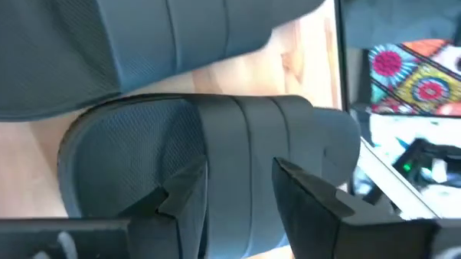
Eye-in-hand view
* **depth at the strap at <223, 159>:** 0.12 m.
